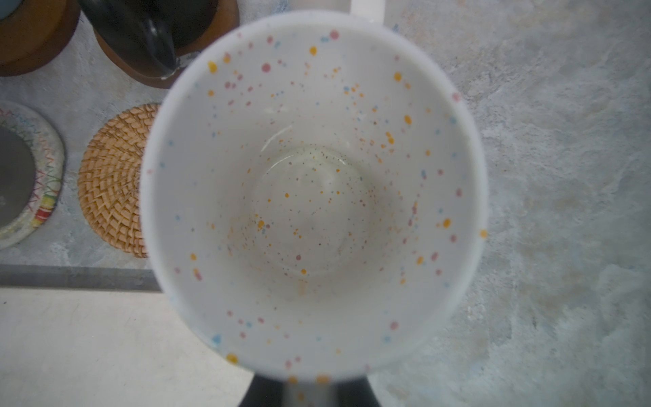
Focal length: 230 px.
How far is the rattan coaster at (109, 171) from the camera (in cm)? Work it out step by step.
Physical span ≈ 9.2 cm
Opposite edges: (110, 244), (121, 113)
Apparent span = sqrt((121 - 110)^2 + (244 - 113)^2) = 131 px
Depth = focal length * physical span / apparent span = 230 * 9.2 / 131 = 16.2 cm
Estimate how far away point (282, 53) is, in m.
0.07
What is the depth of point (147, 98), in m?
0.18
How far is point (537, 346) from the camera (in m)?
0.17
